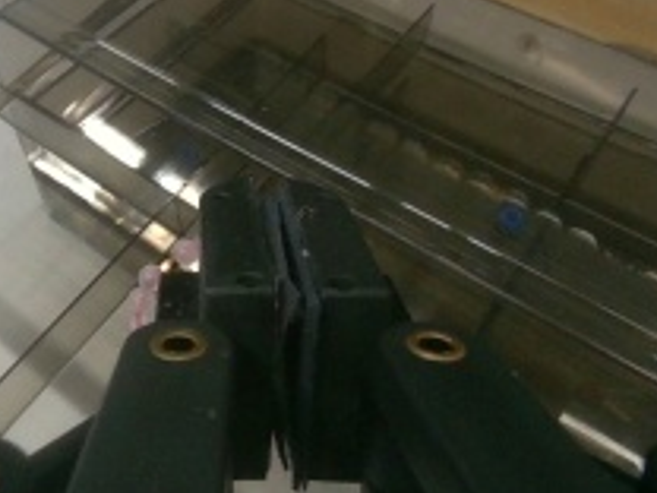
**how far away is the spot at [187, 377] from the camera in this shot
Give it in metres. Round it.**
Roughly 0.07 metres.

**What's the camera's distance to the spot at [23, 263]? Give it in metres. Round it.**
It's 0.24 metres away.

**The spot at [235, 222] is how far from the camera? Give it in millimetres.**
Estimated at 94 millimetres.

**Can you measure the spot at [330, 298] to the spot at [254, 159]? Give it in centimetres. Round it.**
That's roughly 7 centimetres.

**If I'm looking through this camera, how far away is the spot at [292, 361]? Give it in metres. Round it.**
I'd say 0.08 metres.

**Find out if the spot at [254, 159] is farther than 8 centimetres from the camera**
yes

